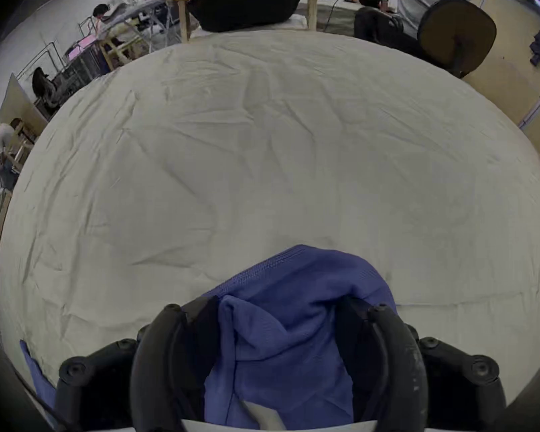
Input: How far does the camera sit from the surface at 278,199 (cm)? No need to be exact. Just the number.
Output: 12
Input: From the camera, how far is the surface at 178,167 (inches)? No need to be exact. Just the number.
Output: 5
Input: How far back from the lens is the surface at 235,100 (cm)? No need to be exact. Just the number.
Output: 17
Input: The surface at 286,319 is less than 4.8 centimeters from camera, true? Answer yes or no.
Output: no
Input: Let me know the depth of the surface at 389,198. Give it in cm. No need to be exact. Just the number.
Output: 12
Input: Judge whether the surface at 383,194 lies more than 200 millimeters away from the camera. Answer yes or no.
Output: no
